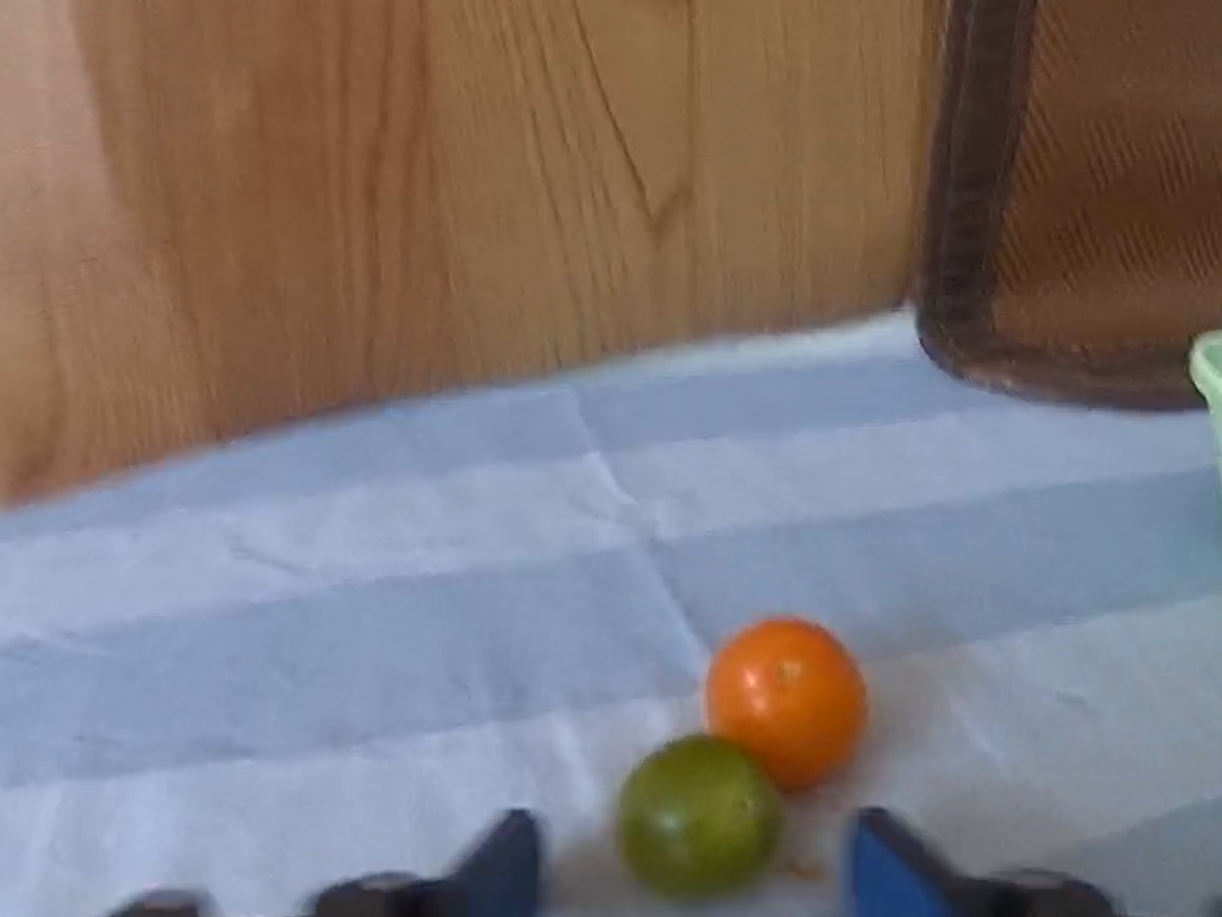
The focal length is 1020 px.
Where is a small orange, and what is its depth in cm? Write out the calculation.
Position in the image: (785, 700)
Edge pixels: (723, 645), (858, 752)
Apparent size = √((858 - 723)² + (752 - 645)²) = 172 px
Actual size ≈ 3.1 cm
Distance from the camera = focal length × actual size / apparent size = 1020 × 3.1 / 172 = 18.4 cm
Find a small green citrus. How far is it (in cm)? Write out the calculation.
Position in the image: (697, 818)
Edge pixels: (639, 881), (758, 762)
Apparent size = √((758 - 639)² + (881 - 762)²) = 168 px
Actual size ≈ 2.7 cm
Distance from the camera = focal length × actual size / apparent size = 1020 × 2.7 / 168 = 16.4 cm
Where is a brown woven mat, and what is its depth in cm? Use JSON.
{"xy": [1199, 73], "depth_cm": 35.0}
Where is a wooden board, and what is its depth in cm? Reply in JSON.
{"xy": [280, 73], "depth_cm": 26.7}
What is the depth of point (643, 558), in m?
0.257
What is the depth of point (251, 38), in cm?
25.7
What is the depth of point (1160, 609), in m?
0.237
